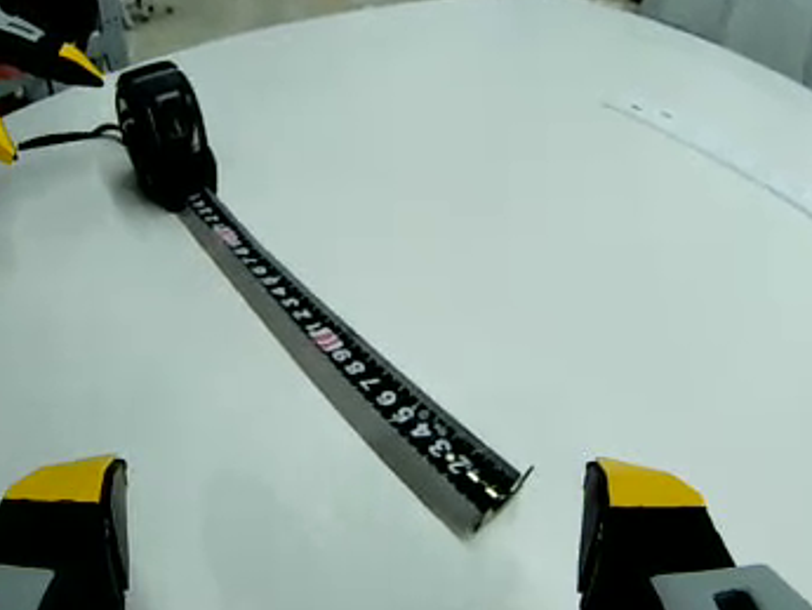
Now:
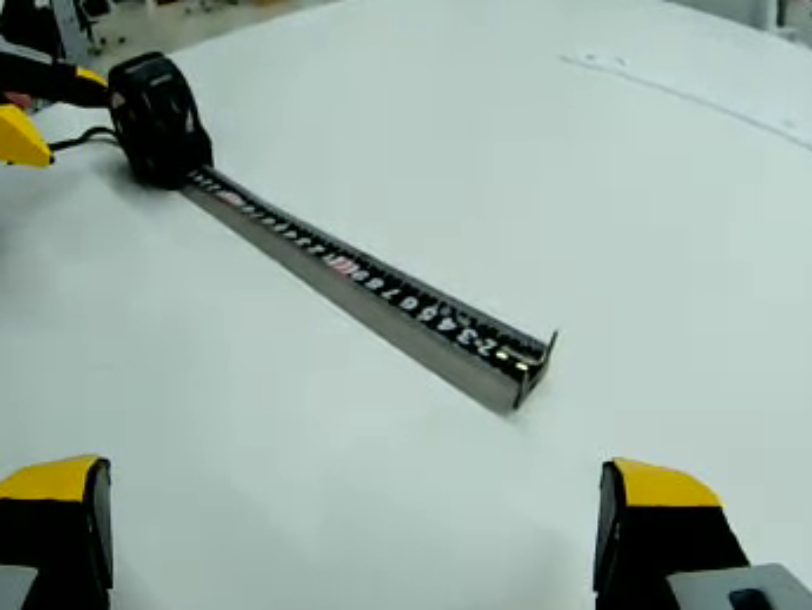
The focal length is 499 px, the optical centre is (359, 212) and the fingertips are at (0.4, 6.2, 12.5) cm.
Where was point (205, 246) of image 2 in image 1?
[194, 278]
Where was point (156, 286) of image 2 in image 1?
[136, 319]
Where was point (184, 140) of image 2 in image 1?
[189, 158]
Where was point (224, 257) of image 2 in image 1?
[209, 301]
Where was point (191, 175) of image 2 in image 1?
[192, 199]
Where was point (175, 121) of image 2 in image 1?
[178, 140]
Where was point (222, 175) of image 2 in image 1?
[222, 205]
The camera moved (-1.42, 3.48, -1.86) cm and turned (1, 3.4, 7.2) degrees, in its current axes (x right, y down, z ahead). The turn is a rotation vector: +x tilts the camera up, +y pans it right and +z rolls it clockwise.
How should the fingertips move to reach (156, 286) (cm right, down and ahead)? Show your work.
Same point in image 1: (136, 319)
Lens distortion: too large to triangulate
Depth: about 25.1 cm
Right of the camera: about -10.9 cm
Down from the camera: about 4.0 cm
Offset = (right, down, depth) - fingertips = (-10.9, 4.0, 25.1) - (0.4, 6.2, 12.5) = (-11.3, -2.2, 12.6) cm
Between the fingers? no
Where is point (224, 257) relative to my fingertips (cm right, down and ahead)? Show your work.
Same point in image 1: (209, 301)
Lens distortion: small
Corrected for the turn = (209, 301) rotated by (-1, -3.4, -7.2) degrees = (189, 332)
Parallax in y = 332 - 257 = 75 px
Pixels from centre = 332 - 212 = 120 px
Depth = (focal length * move down - pixels from centre * move ahead) / parallax = (499 * 3.48 - 120 * (-1.86)) / 75 = (1736.52 - (-223.2)) / 75 = 1959.72 / 75 = 26.1 cm
Right of the camera: about -7.3 cm
Down from the camera: about 2.5 cm
Offset = (right, down, depth) - fingertips = (-7.3, 2.5, 26.1) - (0.4, 6.2, 12.5) = (-7.7, -3.7, 13.6) cm
Between the fingers? no
